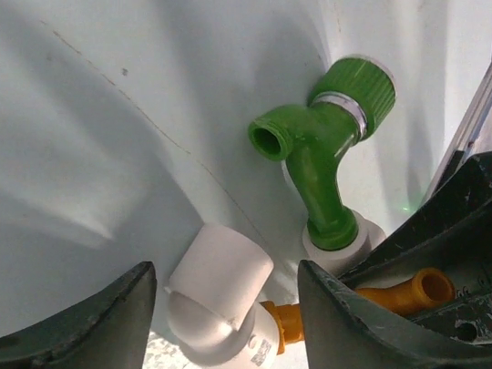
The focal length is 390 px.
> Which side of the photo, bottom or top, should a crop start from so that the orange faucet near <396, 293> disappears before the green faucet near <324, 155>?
bottom
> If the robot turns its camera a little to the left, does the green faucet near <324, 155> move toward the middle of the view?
no
